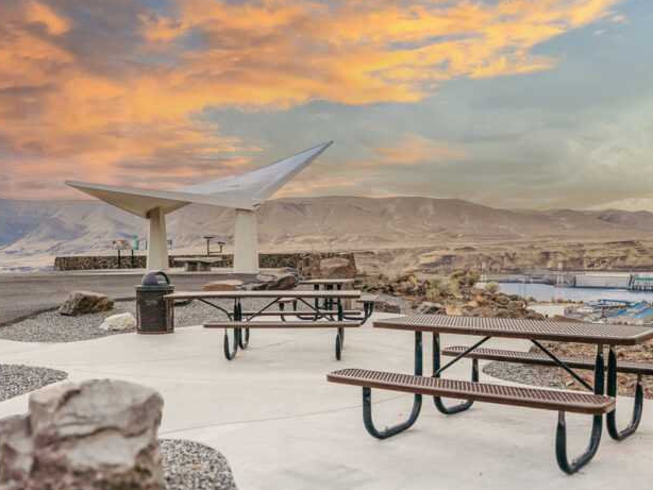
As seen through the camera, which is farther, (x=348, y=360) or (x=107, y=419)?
(x=348, y=360)

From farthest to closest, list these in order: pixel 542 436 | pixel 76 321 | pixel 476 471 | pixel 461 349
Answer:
pixel 76 321 > pixel 461 349 > pixel 542 436 > pixel 476 471

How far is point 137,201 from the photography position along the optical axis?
23393mm

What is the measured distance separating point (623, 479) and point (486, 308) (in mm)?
11088

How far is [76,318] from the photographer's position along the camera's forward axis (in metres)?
10.3

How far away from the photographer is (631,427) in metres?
4.12

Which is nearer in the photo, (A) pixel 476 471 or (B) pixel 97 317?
(A) pixel 476 471

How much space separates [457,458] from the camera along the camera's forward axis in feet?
11.7

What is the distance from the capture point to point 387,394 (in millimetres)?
5060

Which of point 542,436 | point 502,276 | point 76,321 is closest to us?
point 542,436

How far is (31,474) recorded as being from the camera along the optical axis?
2.41 meters

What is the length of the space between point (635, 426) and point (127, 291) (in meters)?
13.0

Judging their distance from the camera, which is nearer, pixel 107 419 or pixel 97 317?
pixel 107 419

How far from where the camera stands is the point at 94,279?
20.6 m

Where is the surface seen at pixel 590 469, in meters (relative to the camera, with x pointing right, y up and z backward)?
(1.40, -1.20, -3.48)

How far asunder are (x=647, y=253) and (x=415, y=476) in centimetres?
7474

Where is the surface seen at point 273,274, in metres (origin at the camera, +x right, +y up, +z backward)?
(-1.23, -0.71, -14.71)

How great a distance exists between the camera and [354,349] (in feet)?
24.2

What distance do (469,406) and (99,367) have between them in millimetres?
3690

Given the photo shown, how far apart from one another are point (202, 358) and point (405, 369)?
2162 mm

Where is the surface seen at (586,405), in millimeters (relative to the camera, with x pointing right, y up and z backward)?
(1247, -780, -3173)

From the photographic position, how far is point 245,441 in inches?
151

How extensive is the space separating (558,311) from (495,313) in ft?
27.1
